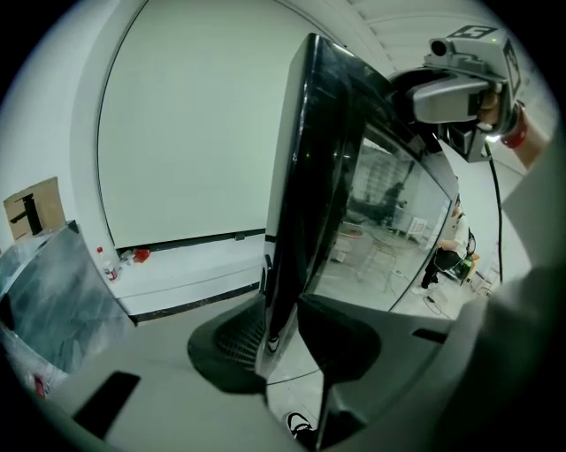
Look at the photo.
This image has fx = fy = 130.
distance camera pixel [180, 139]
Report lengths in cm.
54.0 cm
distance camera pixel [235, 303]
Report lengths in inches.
38.3 in
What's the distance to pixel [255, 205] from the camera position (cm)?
99.6 cm
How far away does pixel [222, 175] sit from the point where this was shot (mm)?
767 mm
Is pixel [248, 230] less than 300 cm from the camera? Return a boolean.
true
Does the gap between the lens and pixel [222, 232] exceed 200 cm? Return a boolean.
false
